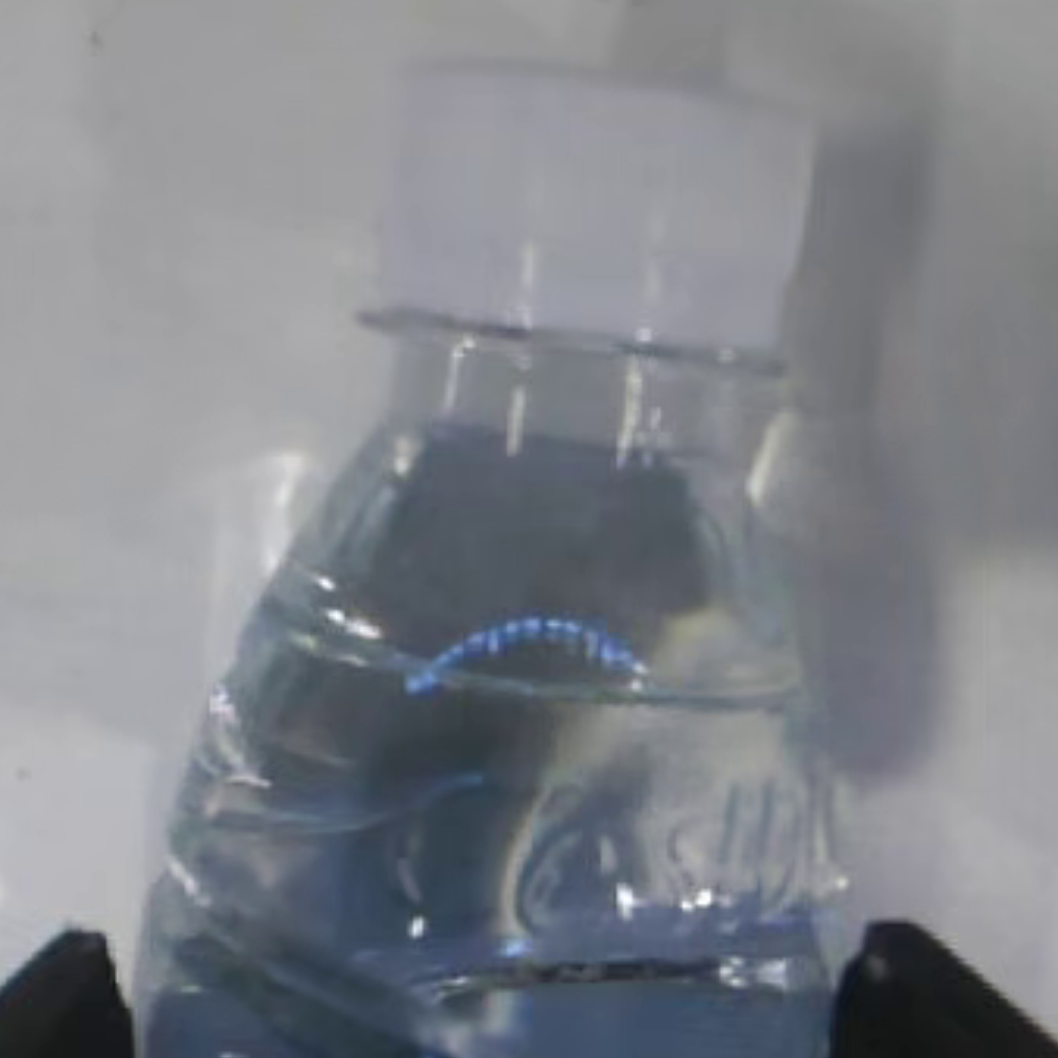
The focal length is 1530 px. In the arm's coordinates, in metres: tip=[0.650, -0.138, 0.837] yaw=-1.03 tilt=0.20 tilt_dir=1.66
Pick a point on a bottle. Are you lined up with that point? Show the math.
Bottle: pixel (486, 981)
Where the gripper would land: (472, 967)
Gap right in the picture ~ 0.001 m
Gap up in the picture ~ 0.000 m
Picture right, in the arm's axes = (cos(yaw), sin(yaw)) = (cos(-1.03), sin(-1.03)) = (0.515, -0.857)
Picture up, in the arm's axes = (-sin(yaw), cos(yaw)) = (0.857, 0.515)
Move = gap right * picture right + gap up * picture up = 0.001 * (0.515, -0.857) + 0.000 * (0.857, 0.515) = (0.001, -0.001) m
Target = tip + move = (0.650, -0.138) + (0.001, -0.001) = (0.651, -0.139) m
Length of the move = sqrt(0.001**2 + (-0.001)**2) = 0.001 m
Lined up (within 0.02 m)? 0.001 < 0.02, so yes
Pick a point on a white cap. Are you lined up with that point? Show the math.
White cap: pixel (596, 205)
Where the gripper would land: (472, 967)
Gap right in the picture ~ 0.004 m
Gap up in the picture ~ 0.056 m
Picture right, in the arm's axes = (cos(yaw), sin(yaw)) = (cos(-1.03), sin(-1.03)) = (0.515, -0.857)
Picture up, in the arm's axes = (-sin(yaw), cos(yaw)) = (0.857, 0.515)
Move = gap right * picture right + gap up * picture up = 0.004 * (0.515, -0.857) + 0.056 * (0.857, 0.515) = (0.050, 0.025) m
Target = tip + move = (0.650, -0.138) + (0.050, 0.025) = (0.700, -0.113) m
Length of the move = sqrt(0.050**2 + 0.025**2) = 0.056 m
Lined up (within 0.02 m)? 0.056 >= 0.02, so no
